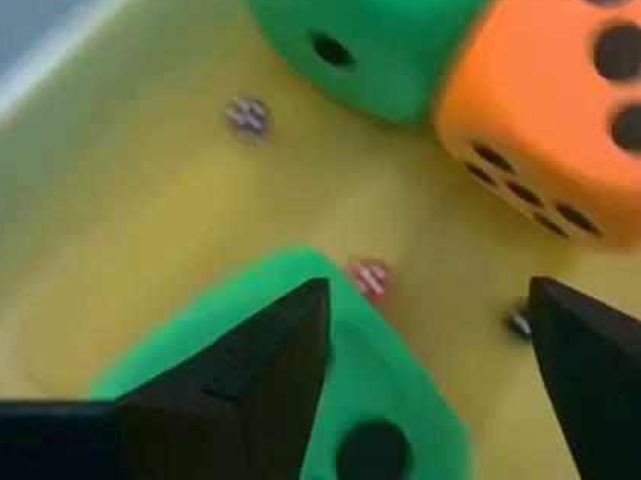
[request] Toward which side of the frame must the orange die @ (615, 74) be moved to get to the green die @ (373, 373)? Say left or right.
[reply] Left
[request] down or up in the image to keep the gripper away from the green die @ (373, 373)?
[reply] Up
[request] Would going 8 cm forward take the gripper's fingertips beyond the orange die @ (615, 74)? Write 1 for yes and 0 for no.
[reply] 1
